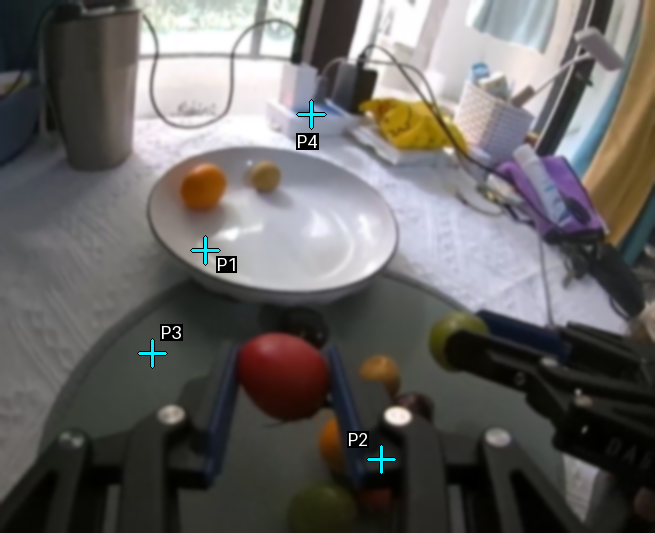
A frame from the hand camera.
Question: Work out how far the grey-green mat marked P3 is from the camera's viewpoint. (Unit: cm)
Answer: Somewhere near 15.6 centimeters.

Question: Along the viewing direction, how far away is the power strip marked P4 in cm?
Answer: I'd estimate 38.7 centimeters.

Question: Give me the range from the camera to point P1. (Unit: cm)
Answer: About 21.3 centimeters from the camera.

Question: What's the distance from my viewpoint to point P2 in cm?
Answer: I'd say 7.0 centimeters.

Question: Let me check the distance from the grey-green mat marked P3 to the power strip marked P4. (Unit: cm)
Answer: roughly 33.7 centimeters

